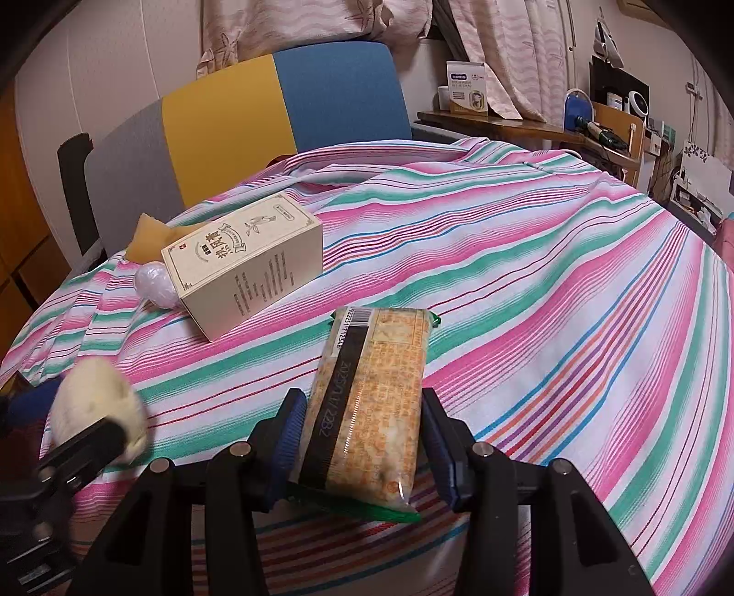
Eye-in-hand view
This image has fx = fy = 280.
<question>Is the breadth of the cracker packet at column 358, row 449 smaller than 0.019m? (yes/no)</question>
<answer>no</answer>
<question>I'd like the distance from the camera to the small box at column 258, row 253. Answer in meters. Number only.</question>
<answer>0.145</answer>
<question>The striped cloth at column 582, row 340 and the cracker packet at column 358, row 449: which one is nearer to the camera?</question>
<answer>cracker packet</answer>
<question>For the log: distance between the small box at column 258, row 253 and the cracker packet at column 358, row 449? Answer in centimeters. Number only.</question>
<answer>11.3</answer>
